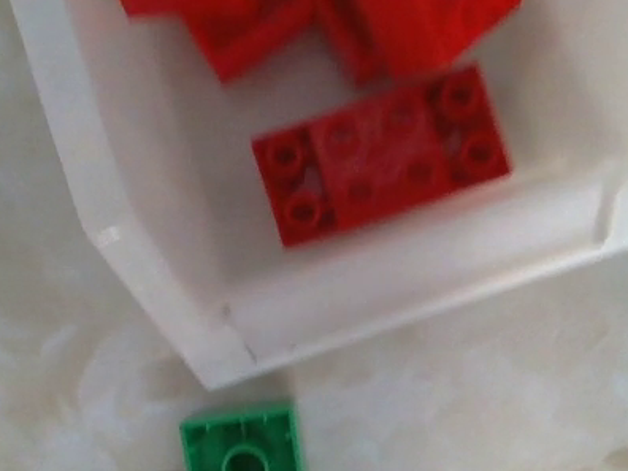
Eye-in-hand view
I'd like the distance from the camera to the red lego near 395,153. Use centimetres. 16.5 centimetres.
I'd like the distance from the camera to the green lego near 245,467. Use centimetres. 17.3 centimetres.
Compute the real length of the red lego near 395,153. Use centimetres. 6.2 centimetres.
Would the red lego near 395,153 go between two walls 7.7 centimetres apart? Yes.
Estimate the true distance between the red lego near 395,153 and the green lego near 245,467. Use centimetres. 9.4 centimetres.
